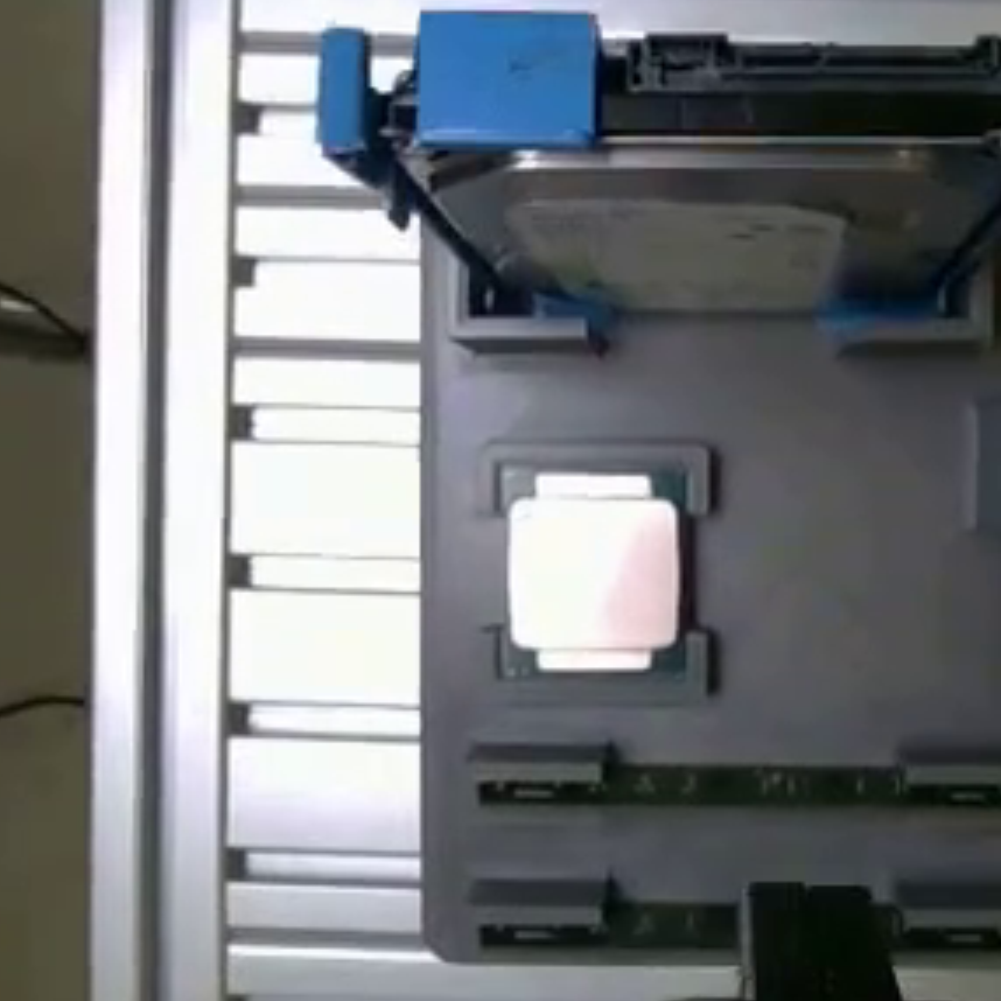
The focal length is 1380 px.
### The gripper is over the processor chip located at (600, 565) and must go to the ram. Which way across the image should it move, right or left?
right

### To push the ram toward the processor chip located at (600, 565), which side of the ram does my hand go on, right or left, from the camera's view?
right

### If the processor chip located at (600, 565) gets picked up only if it is not closer to the camera than the blue caddy, does the processor chip located at (600, 565) get picked up?
yes

### Flicking between left and right images of a stereo camera here, which would appear to jump less: the blue caddy or the processor chip located at (600, 565)?
the processor chip

### If the right half of the photo were blacked out, could you still see the blue caddy?
no

